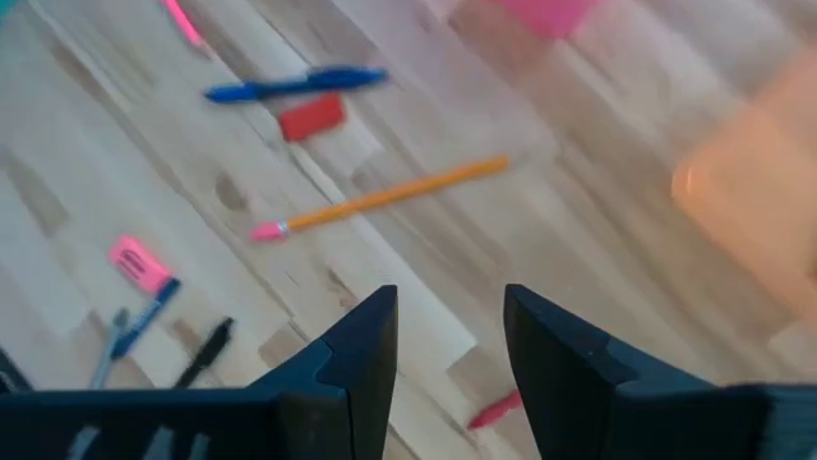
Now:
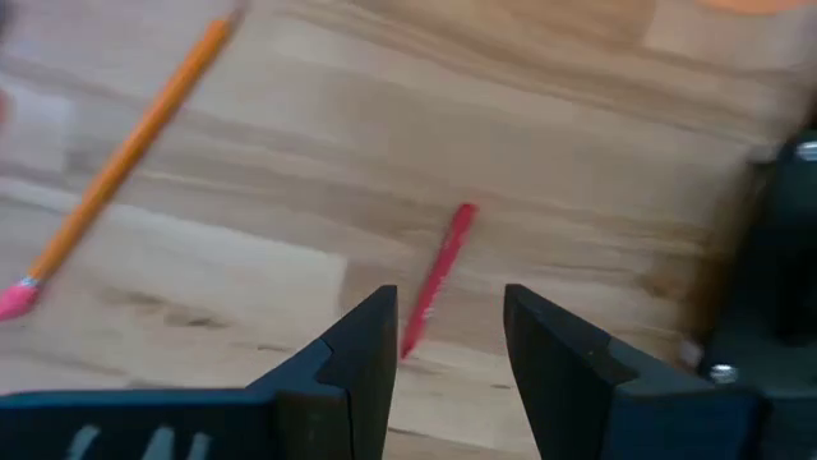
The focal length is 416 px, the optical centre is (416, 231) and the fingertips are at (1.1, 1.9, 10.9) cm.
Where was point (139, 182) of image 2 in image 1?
[384, 212]
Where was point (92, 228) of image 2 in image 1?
[338, 220]
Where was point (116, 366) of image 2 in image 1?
[289, 306]
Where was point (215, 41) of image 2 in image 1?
[491, 167]
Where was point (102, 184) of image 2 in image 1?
[365, 201]
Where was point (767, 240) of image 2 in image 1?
out of view
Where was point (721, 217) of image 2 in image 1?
out of view
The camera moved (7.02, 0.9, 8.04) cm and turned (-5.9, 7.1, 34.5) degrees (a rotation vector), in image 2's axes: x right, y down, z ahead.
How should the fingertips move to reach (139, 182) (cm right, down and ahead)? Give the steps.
Match in image 1: (384, 212)
Lens distortion: small
Without the rotation = (384, 212) rotated by (5.9, -7.1, -34.5) degrees = (316, 208)
Disparity in x = 316 − 139 = 177 px
Pixels from centre = 316 − 416 = -100 px
Depth = (focal length × move right − pixels from centre × move ahead) / disparity = (416 × 7.02 − (-100) × 8.04) / 177 = (2920.32 − (-804)) / 177 = 3724.32 / 177 = 21.0 cm
Right of the camera ≈ -14.2 cm
Down from the camera ≈ -2.5 cm
Offset = (right, down, depth) − fingertips = (-14.2, -2.5, 21.0) − (1.1, 1.9, 10.9) = (-15.3, -4.4, 10.1) cm
Between the fingers? no
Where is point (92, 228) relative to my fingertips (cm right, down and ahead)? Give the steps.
Match in image 1: (338, 220)
Lens distortion: small
Without the rotation = (338, 220) rotated by (5.9, -7.1, -34.5) degrees = (281, 242)
Disparity in x = 281 − 92 = 189 px
Pixels from centre = 281 − 416 = -135 px
Depth = (focal length × move right − pixels from centre × move ahead) / disparity = (416 × 7.02 − (-135) × 8.04) / 189 = (2920.32 − (-1085.4)) / 189 = 4005.72 / 189 = 21.2 cm
Right of the camera ≈ -16.8 cm
Down from the camera ≈ -0.2 cm
Offset = (right, down, depth) − fingertips = (-16.8, -0.2, 21.2) − (1.1, 1.9, 10.9) = (-17.9, -2.1, 10.3) cm
Between the fingers? no
